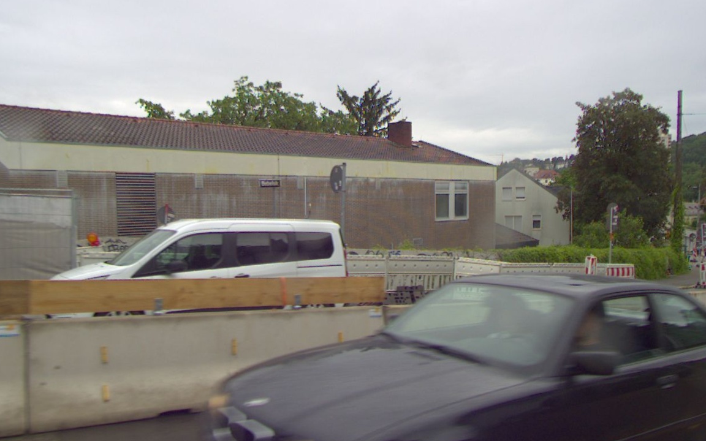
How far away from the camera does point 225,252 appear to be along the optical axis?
897cm

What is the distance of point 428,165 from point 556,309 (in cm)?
2775

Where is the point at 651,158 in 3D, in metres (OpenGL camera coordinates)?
(26.15, 5.20, -55.09)

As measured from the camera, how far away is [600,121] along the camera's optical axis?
2176 inches

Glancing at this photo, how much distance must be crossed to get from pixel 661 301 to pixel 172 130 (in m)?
22.4

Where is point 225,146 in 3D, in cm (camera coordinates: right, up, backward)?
(-489, 273, -2302)

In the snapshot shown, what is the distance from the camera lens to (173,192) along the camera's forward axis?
21.4m

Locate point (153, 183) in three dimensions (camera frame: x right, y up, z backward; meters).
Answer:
(-7.01, 1.26, -20.82)

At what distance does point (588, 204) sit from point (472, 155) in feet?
73.8

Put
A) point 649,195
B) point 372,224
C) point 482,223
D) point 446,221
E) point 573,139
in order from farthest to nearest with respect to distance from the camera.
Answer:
point 573,139
point 649,195
point 482,223
point 446,221
point 372,224

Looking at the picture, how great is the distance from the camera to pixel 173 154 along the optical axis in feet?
70.2

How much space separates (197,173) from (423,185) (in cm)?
1386

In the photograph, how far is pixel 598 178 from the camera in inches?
2115

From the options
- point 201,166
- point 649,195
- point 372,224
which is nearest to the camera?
point 201,166

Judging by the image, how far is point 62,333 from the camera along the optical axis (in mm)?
4699

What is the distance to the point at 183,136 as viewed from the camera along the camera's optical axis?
2388cm

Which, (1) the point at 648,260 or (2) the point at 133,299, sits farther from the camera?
(1) the point at 648,260

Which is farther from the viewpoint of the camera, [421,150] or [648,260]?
[421,150]

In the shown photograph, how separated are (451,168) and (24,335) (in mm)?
30673

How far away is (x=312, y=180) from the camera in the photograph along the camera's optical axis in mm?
26431

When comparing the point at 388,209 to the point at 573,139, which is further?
the point at 573,139

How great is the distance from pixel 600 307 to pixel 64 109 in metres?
22.9

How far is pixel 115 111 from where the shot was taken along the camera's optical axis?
83.4ft
